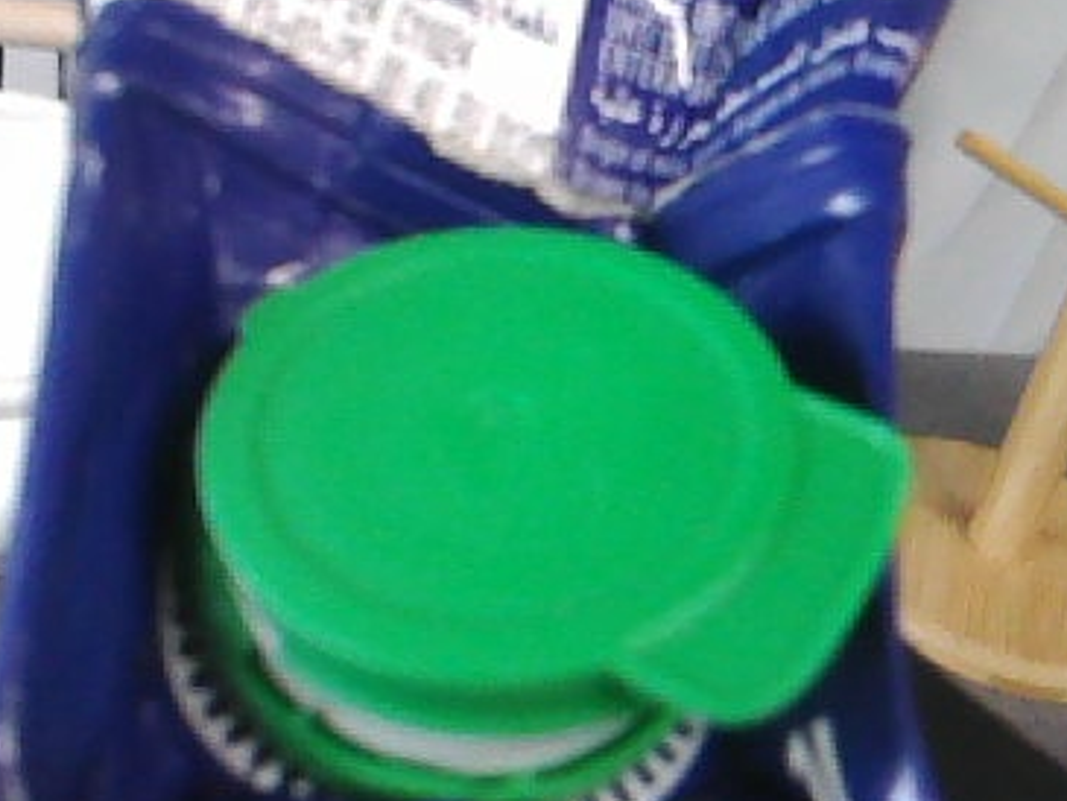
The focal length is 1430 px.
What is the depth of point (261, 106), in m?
0.080
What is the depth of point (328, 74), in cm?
8.3
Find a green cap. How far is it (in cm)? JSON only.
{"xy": [533, 510], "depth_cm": 7.0}
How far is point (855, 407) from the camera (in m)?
0.077
